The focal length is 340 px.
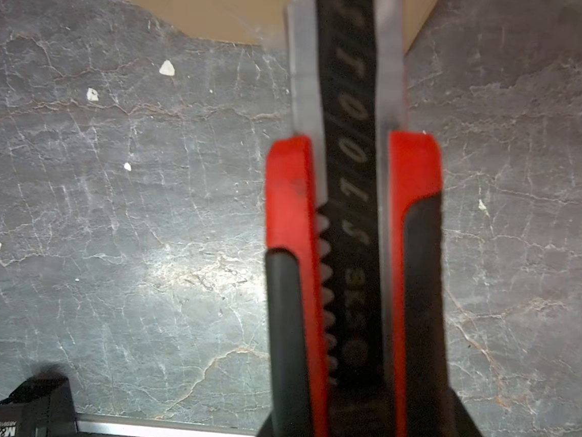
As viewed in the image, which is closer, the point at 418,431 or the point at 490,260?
the point at 418,431

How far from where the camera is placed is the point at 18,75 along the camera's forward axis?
0.244 meters

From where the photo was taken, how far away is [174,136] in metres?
0.237

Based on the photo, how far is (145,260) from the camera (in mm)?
258

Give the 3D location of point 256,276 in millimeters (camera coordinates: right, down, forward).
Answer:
(-21, 37, 249)

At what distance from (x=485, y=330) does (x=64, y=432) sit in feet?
1.011

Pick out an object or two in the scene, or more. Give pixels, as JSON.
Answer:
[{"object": "knife", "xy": [350, 245]}]

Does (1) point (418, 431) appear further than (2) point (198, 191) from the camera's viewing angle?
No

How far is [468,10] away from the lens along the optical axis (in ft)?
0.635

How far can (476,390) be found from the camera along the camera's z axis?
24.3 centimetres

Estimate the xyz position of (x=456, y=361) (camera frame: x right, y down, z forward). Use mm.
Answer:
(125, 102, 240)

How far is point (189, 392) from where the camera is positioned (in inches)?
10.80

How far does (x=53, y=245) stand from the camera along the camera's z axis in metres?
0.264

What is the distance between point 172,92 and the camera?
9.14 inches

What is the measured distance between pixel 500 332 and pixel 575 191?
110 mm

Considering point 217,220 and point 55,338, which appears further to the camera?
point 55,338

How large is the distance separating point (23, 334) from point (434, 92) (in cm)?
31.9

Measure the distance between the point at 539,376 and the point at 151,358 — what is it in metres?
0.290
